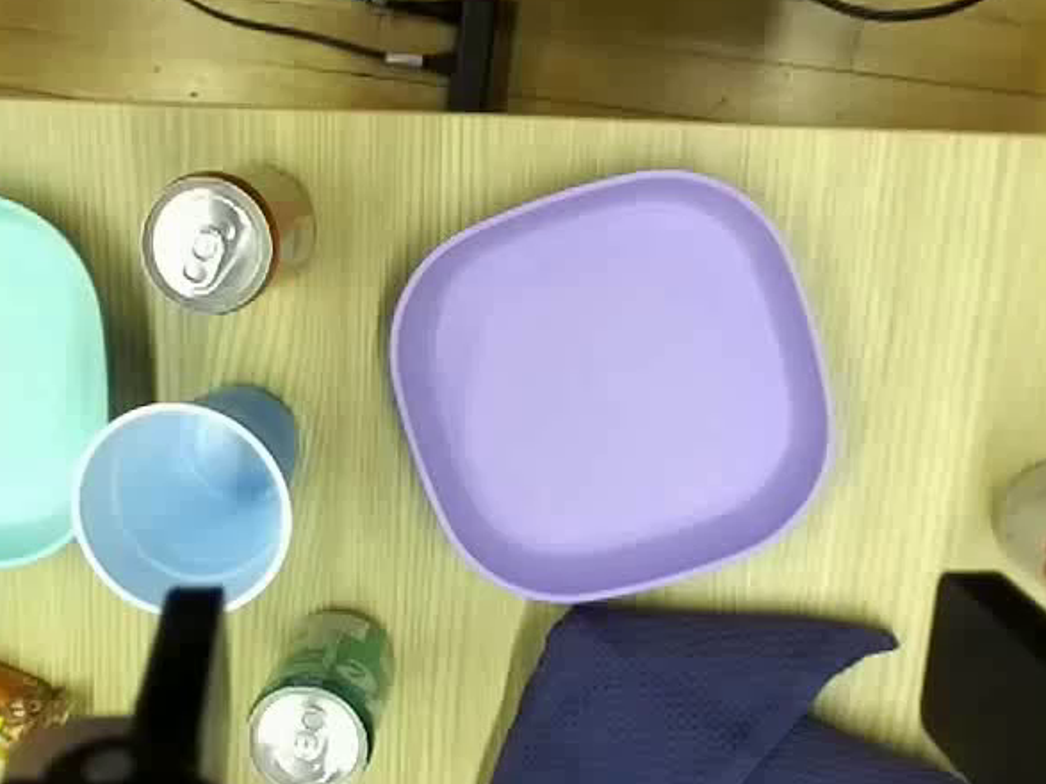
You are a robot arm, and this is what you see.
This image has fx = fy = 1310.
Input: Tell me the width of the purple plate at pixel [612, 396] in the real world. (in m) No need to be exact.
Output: 0.18
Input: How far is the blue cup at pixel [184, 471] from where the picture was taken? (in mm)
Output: 607
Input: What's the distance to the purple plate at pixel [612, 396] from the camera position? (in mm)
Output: 610
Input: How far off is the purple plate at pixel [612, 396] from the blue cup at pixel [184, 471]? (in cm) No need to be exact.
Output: 20
